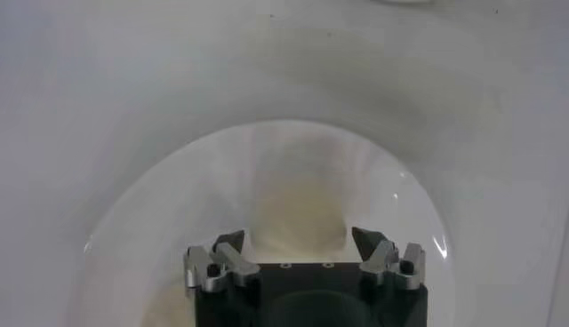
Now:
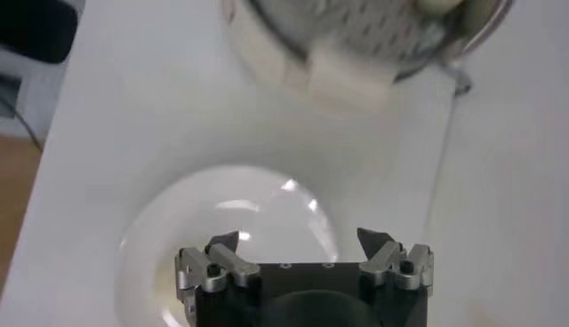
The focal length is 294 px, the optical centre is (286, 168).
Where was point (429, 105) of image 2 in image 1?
out of view
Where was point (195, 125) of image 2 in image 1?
[194, 60]
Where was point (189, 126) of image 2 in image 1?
[184, 62]
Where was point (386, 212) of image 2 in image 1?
[514, 194]
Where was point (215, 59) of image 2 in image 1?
out of view
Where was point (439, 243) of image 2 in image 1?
out of view
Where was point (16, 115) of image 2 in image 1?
out of view
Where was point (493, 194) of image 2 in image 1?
out of view
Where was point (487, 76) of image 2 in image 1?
out of view
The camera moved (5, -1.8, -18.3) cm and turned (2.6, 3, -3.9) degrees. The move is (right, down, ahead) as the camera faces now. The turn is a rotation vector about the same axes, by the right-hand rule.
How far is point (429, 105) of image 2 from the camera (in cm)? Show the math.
In image 1: out of view, so can't triangulate
Depth by eye ≈ 51.5 cm
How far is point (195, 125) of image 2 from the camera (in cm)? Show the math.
In image 1: (194, 60)
Lens distortion: small
With the camera's turn undone = (194, 60) rotated by (-2.6, -3, 3.9) degrees = (186, 67)
Parallax in y = 67 - 125 = -58 px
Pixels from centre = 67 - 168 = -101 px
Depth = (focal length · move down - pixels from centre · move ahead) / parallax = (294 · (-1.8) - (-101) · (-18.3)) / (-58) = (-529.2 - 1848.3) / (-58) = -2377.5 / (-58) = 41.0 cm
